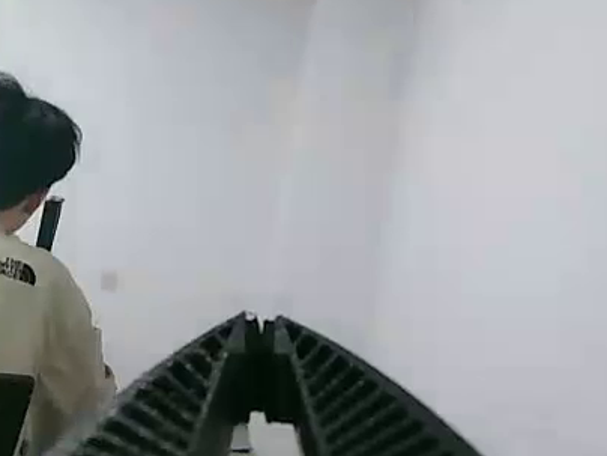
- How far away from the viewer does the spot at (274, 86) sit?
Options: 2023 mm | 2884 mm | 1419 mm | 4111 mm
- 2023 mm
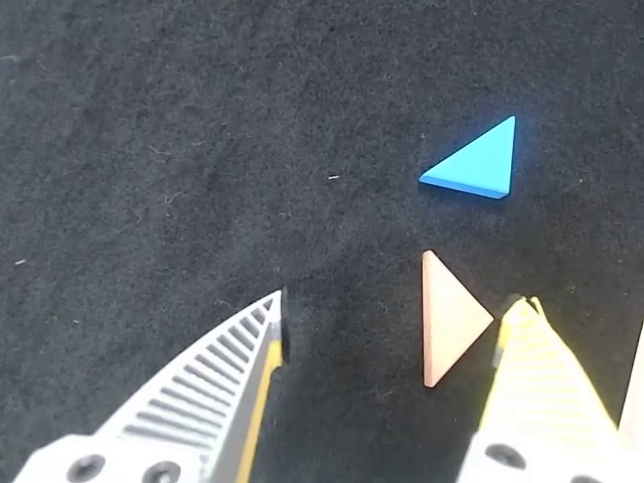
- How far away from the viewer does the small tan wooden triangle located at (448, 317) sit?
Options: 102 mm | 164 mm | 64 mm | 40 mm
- 164 mm
